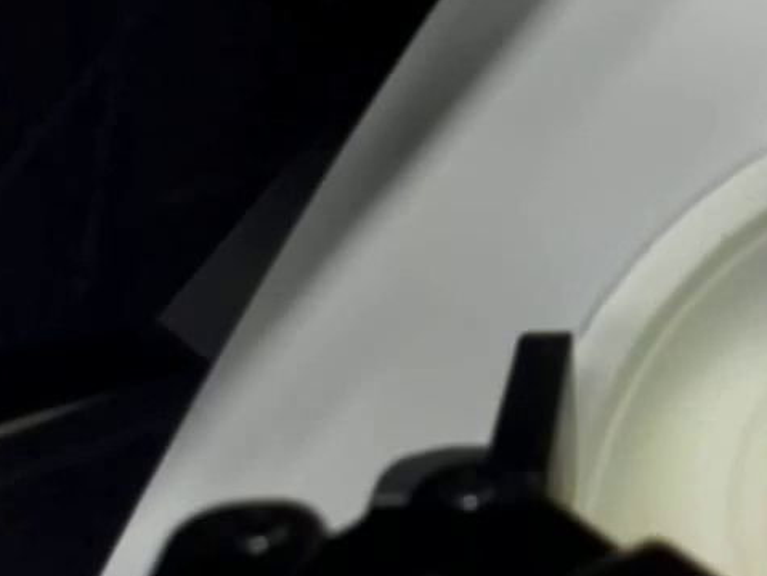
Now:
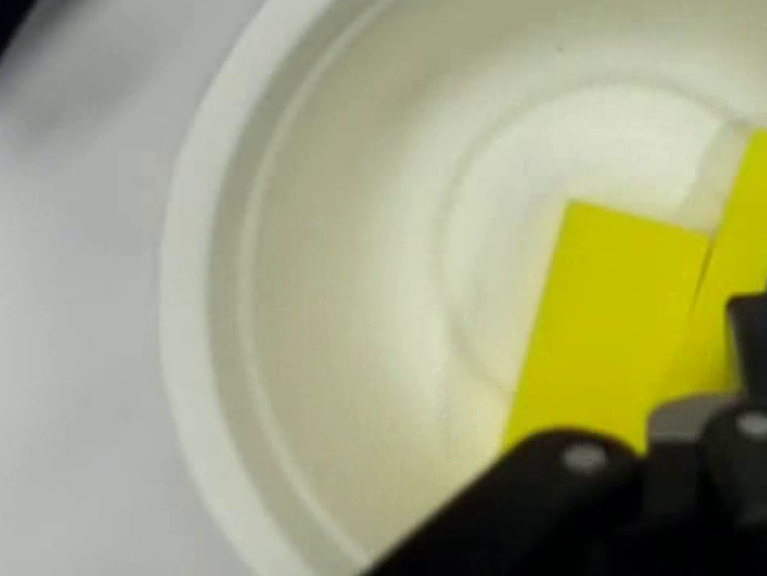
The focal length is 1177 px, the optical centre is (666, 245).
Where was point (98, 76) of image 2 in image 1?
[302, 394]
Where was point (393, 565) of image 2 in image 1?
on the gripper
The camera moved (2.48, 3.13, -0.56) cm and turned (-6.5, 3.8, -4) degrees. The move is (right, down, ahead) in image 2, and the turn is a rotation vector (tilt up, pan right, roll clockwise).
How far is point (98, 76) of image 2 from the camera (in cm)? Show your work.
Same point in image 1: (302, 394)
Lens distortion: small
Corrected for the turn = (302, 394) rotated by (6.5, -3.8, 4) degrees = (212, 233)
Disparity in y = 233 - 76 = 157 px
Pixels from centre = 233 - 245 = -12 px
Depth = (focal length * move down - pixels from centre * move ahead) / disparity = (1177 * 3.13 - (-12) * (-0.56)) / 157 = (3684.01 - 6.72) / 157 = 3677.29 / 157 = 23.4 cm
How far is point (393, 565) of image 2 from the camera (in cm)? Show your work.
Same point in image 1: it moves with the camera, so can't triangulate
Depth by eye ~ 10.3 cm
